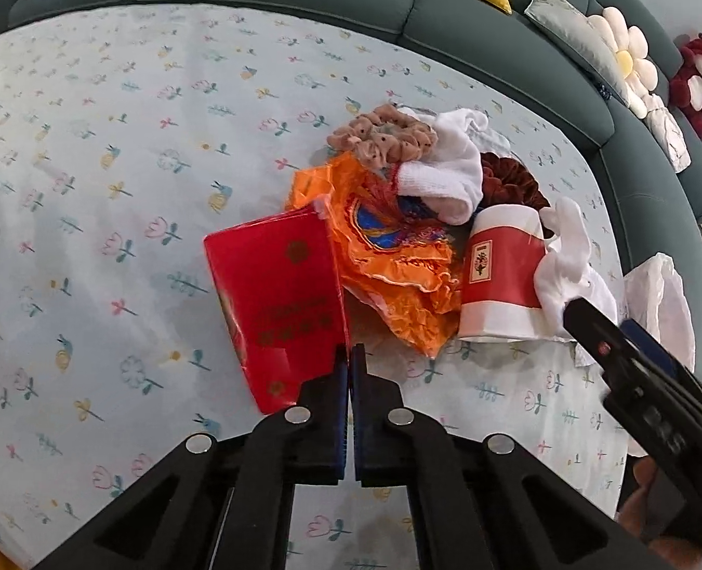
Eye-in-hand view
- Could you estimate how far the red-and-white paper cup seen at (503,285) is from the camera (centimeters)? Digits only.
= 16.9
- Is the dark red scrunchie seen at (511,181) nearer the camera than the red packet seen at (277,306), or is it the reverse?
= red packet
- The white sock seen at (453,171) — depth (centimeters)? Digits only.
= 19.2
